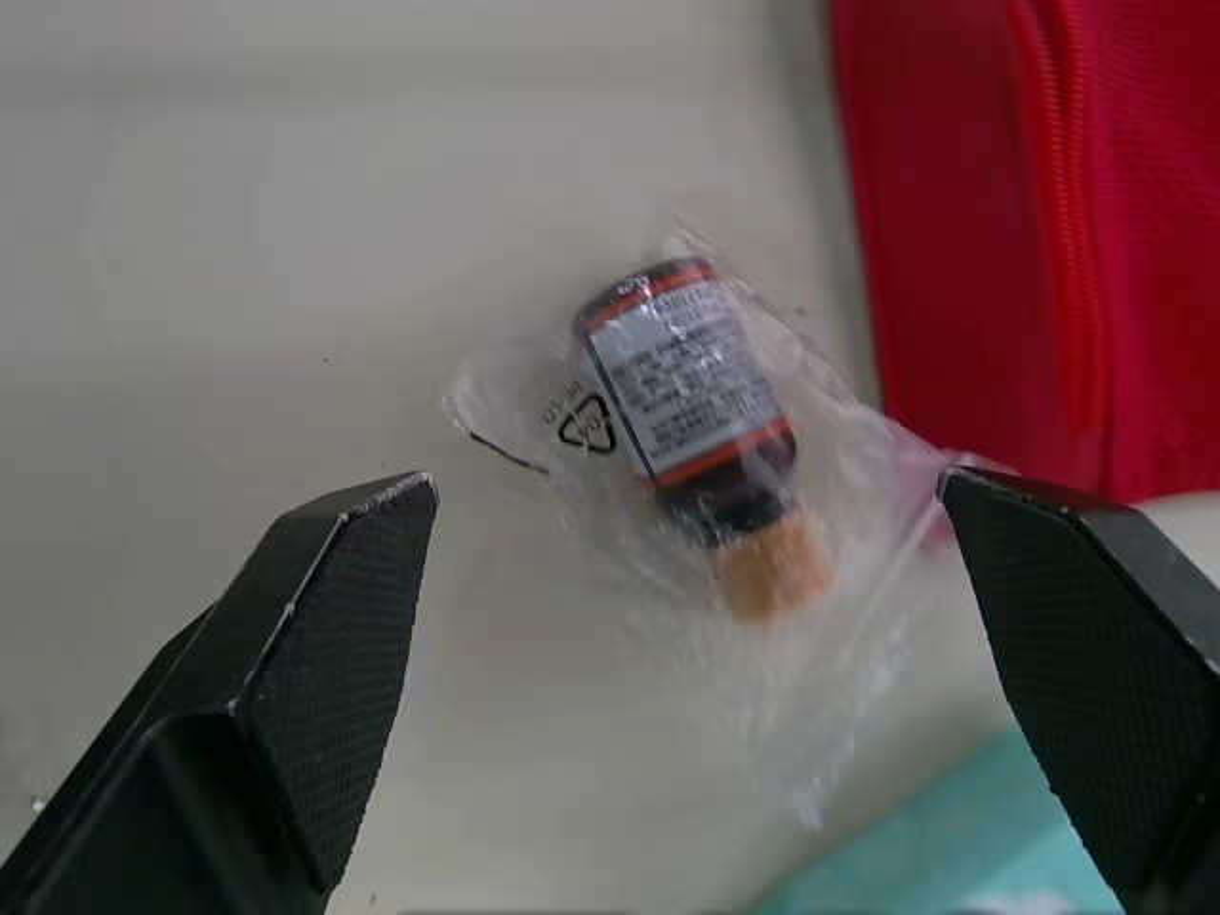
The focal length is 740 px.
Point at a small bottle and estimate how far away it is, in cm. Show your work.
Location: (706, 427)
Edges: (636, 274), (784, 611)
Span in pixels = √((784 - 636)² + (611 - 274)²) = 368 px
Physical span ≈ 6.7 cm
Distance from the camera = focal length · physical span / span in pixels = 740 · 6.7 / 368 = 13.5 cm
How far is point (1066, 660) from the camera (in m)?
0.075
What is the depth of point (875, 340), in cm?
15.7
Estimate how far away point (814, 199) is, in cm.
15.8
